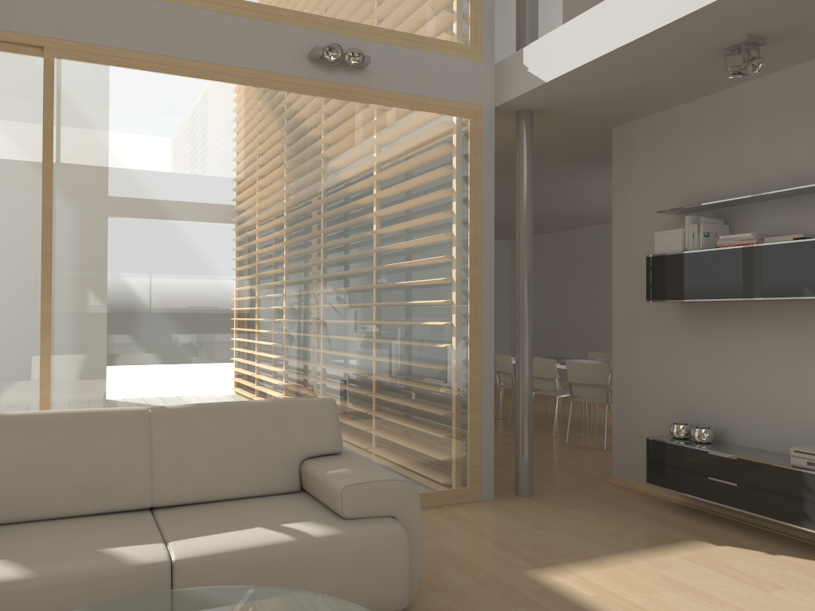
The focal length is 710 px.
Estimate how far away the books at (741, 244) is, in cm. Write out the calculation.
Edges: (716, 244), (762, 241)
True span ≈ 26.8 cm
Span in the image = √((762 - 716)² + (244 - 241)²) = 46 px
Depth = focal length × true span / span in the image = 710 × 26.8 / 46 = 413.7 cm
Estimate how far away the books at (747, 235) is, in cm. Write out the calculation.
Edges: (720, 235), (764, 238)
True span ≈ 25.9 cm
Span in the image = √((764 - 720)² + (238 - 235)²) = 44 px
Depth = focal length × true span / span in the image = 710 × 25.9 / 44 = 417.9 cm
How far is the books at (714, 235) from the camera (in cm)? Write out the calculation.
Edges: (700, 232), (729, 232)
True span ≈ 17.8 cm
Span in the image = 729 - 700 = 29 px
Depth = focal length × true span / span in the image = 710 × 17.8 / 29 = 435.8 cm
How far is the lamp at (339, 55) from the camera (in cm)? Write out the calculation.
Edges: (309, 51), (371, 60)
True span ≈ 37.7 cm
Span in the image = √((371 - 309)² + (60 - 51)²) = 63 px
Depth = focal length × true span / span in the image = 710 × 37.7 / 63 = 424.9 cm
